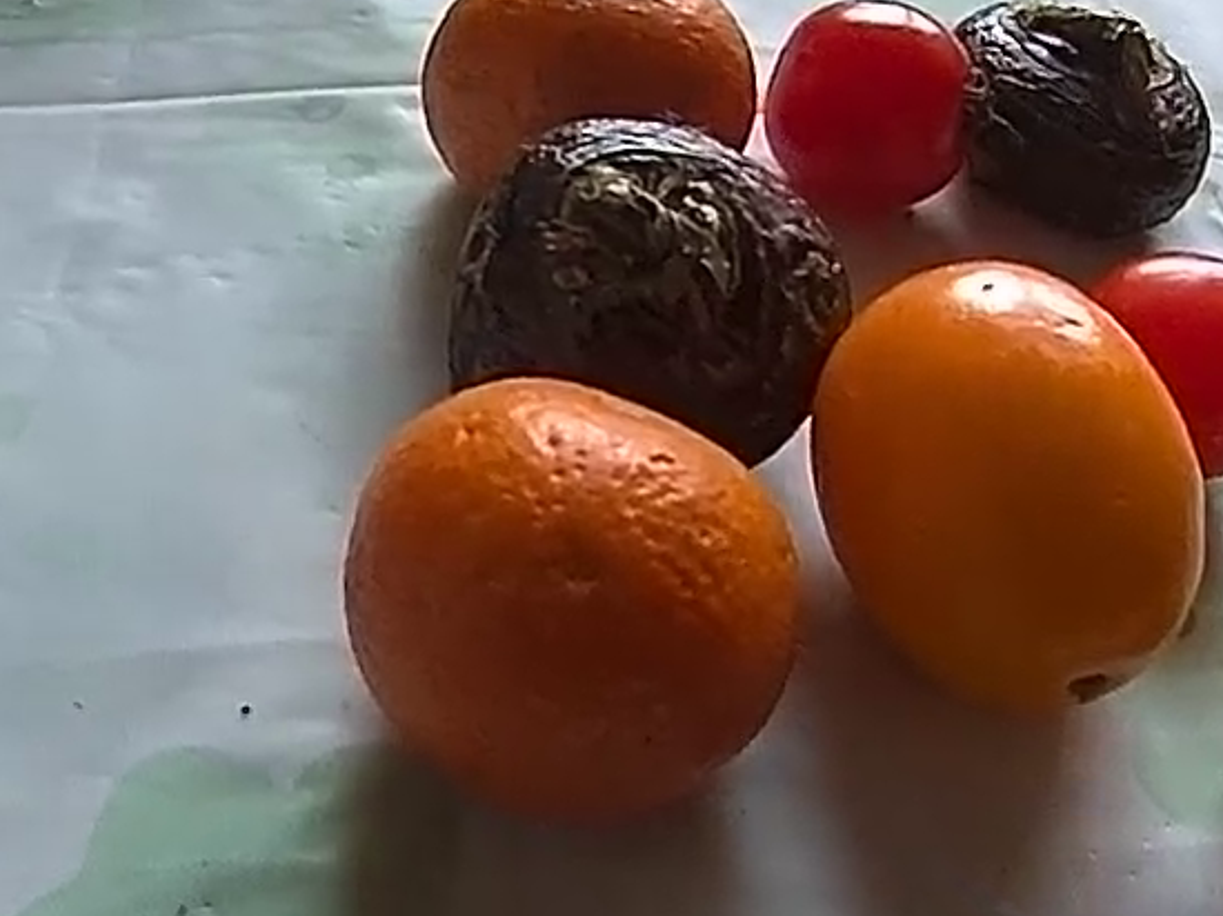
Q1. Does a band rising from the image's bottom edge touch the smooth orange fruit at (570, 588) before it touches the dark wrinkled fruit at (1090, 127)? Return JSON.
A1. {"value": "yes"}

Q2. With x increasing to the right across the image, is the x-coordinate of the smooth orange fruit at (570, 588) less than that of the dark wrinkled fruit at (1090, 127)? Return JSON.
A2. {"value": "yes"}

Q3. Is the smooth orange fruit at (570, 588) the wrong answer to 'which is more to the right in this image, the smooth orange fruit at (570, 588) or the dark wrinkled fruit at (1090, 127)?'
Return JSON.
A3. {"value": "yes"}

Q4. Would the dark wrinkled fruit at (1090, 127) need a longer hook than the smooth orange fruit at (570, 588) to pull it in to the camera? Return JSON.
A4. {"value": "yes"}

